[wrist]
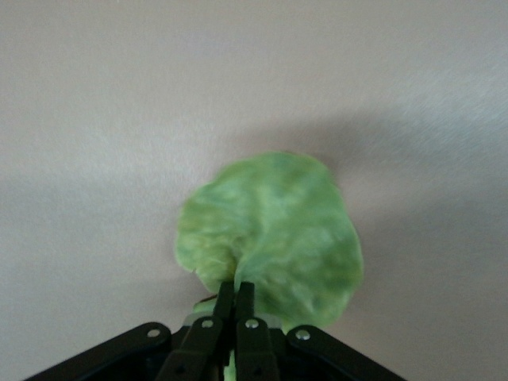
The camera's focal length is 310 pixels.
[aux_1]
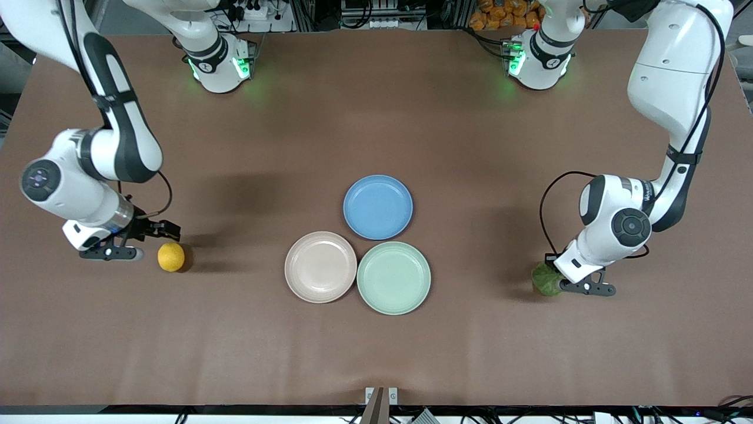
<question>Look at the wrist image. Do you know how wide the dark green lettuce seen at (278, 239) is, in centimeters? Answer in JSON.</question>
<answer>{"result_cm": 9.6}</answer>
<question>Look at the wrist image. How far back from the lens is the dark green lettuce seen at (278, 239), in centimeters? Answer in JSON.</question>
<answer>{"result_cm": 15.3}</answer>
